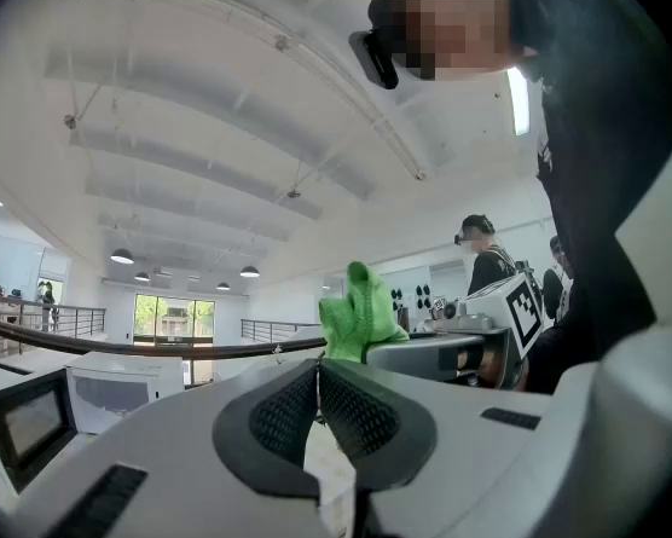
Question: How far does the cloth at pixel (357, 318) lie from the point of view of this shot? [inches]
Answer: approx. 5.4 inches

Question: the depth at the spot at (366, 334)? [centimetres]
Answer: approx. 13.6 centimetres

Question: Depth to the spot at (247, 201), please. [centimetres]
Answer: approx. 359.2 centimetres

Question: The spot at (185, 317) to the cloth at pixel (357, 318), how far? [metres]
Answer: approx. 7.525 metres

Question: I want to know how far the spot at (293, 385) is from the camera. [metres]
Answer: approx. 0.077 metres

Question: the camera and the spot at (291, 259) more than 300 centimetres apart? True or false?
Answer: true

